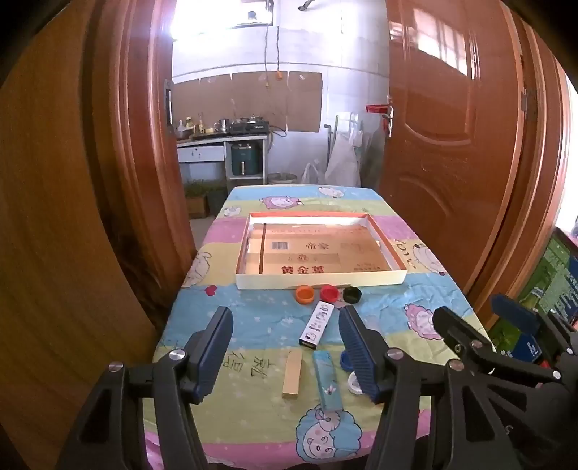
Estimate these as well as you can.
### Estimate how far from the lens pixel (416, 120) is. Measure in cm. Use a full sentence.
From where the picture was taken, pixel (416, 120) is about 74.4 cm away.

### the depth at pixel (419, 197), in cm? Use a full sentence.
Measured from the camera, pixel (419, 197) is 83.6 cm away.

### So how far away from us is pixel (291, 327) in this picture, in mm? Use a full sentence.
From the lens, pixel (291, 327) is about 304 mm away.

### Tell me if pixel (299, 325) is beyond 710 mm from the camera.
No

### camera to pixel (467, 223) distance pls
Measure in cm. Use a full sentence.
The range from the camera to pixel (467, 223) is 55.6 cm.

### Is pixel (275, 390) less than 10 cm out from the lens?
No

